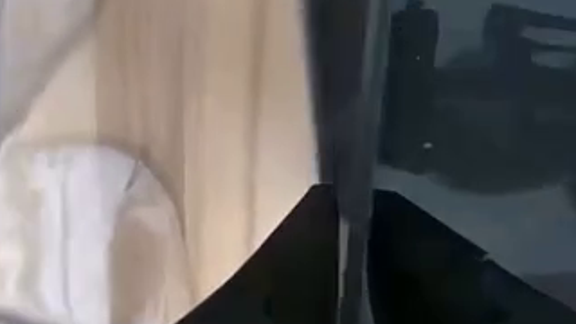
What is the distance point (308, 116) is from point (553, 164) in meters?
0.081

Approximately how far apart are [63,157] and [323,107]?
0.281 feet

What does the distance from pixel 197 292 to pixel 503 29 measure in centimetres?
13.7

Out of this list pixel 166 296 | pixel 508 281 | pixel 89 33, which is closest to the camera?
pixel 508 281

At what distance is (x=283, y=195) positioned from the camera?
0.663ft

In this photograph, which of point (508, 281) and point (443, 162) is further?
point (443, 162)

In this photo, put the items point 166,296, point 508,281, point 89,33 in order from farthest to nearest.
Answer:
point 166,296, point 89,33, point 508,281

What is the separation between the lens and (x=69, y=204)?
0.647 ft

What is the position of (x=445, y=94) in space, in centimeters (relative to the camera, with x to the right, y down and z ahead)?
(4.9, -2.1, 18.0)

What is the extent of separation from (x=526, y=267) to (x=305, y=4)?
0.114 metres

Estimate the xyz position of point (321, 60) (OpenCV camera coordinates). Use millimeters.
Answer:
(11, -32, 183)

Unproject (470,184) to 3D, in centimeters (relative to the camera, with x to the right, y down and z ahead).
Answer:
(5.9, 0.7, 19.0)

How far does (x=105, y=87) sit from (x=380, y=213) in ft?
0.394

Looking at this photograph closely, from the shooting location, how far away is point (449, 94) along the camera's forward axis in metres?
0.180

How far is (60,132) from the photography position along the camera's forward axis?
0.188 metres

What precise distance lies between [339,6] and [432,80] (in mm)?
37

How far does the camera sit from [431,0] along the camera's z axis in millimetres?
171

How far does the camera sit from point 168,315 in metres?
0.216

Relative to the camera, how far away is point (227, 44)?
18.1cm

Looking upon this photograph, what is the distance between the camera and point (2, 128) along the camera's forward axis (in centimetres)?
18.6

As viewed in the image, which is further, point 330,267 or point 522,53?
point 522,53

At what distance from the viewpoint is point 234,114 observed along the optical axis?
7.49 inches

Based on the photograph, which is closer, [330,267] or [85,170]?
[330,267]
